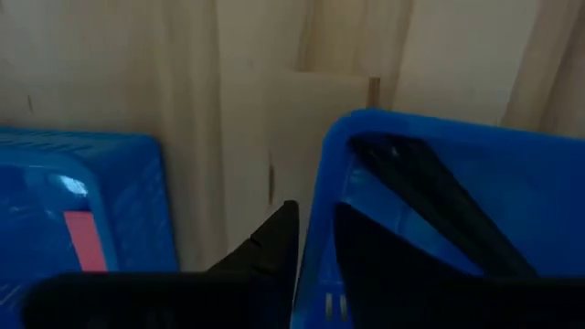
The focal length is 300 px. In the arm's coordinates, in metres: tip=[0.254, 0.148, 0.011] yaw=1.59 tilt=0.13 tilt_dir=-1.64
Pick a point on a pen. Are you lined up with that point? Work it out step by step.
Pen: pixel (448, 196)
Going straight down, the gripper lands at: (324, 191)
Error right in the picture ≈ 0.050 m
Error up in the picture ≈ 0.004 m
Picture right, in the arm's axes = (cos(yaw), sin(yaw)) = (cos(1.59), sin(1.59)) = (-0.019, 1.000)
Picture up, in the arm's axes = (-sin(yaw), cos(yaw)) = (-1.000, -0.019)
Move = error right × picture right + error up × picture up = 0.050 × (-0.019, 1.000) + 0.004 × (-1.000, -0.019) = (-0.005, 0.050) m
New position = tip + move = (0.254, 0.148) + (-0.005, 0.050) = (0.249, 0.198) m
Distance to move = √((-0.005)² + 0.050²) = 0.050 m
Lined up (within 0.02 m)? 0.050 ≥ 0.02, so no
